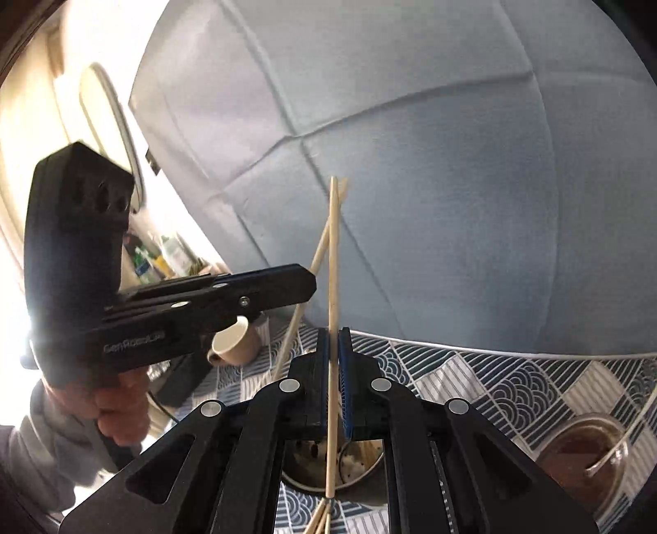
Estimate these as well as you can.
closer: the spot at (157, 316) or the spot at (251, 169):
The spot at (157, 316).
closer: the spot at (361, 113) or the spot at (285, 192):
The spot at (361, 113).
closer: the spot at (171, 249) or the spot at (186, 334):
The spot at (186, 334).
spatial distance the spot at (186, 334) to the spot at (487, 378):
323mm.
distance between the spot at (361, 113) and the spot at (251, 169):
162mm.
